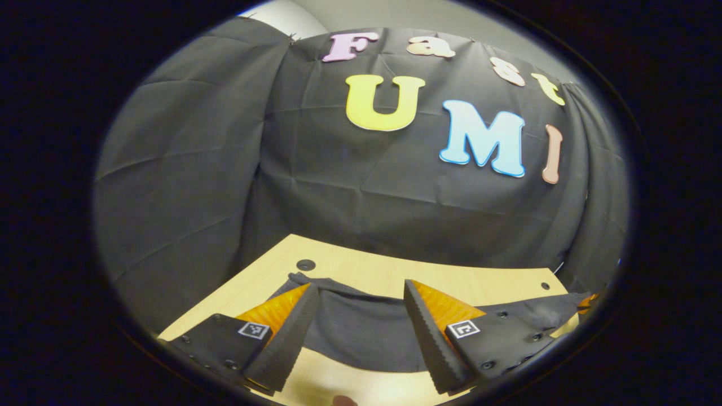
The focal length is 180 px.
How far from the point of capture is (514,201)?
57.7cm

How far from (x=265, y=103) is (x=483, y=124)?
48.09 inches

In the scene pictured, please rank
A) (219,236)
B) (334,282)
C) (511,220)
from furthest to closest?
(219,236) → (511,220) → (334,282)

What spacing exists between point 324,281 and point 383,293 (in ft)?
0.561

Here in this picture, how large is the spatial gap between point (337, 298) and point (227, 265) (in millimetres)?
899

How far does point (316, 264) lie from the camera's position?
54.6cm

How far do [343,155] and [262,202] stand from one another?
0.661 m

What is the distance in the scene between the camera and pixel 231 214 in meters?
0.862

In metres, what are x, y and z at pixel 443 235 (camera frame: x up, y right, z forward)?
(-0.141, 0.357, 0.716)

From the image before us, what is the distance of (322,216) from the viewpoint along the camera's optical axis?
918mm

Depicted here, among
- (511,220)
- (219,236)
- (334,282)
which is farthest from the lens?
(219,236)

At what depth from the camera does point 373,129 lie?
0.729 m

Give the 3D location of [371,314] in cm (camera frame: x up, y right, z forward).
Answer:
(-28.7, 2.5, 35.4)

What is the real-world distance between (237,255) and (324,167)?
0.842 metres

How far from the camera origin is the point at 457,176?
645mm

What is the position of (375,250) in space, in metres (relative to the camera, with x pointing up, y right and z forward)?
(-0.235, 0.073, 0.836)

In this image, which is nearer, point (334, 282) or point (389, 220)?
point (334, 282)

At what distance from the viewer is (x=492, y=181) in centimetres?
59.3

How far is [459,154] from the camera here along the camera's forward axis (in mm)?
621

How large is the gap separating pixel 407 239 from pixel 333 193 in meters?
0.427

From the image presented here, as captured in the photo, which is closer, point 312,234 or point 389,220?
point 389,220

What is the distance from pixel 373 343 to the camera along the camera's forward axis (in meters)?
0.269
